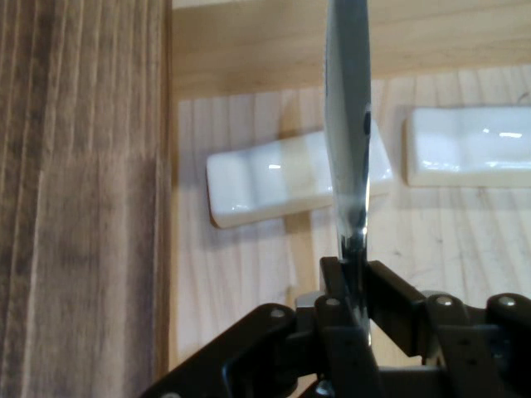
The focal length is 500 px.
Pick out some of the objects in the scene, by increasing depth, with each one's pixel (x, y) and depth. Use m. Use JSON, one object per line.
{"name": "white ceramic chopstick rest", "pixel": [480, 146], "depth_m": 0.281}
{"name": "light wooden tray", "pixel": [472, 245], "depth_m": 0.283}
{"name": "white ceramic chopstick rest", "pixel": [275, 179], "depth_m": 0.288}

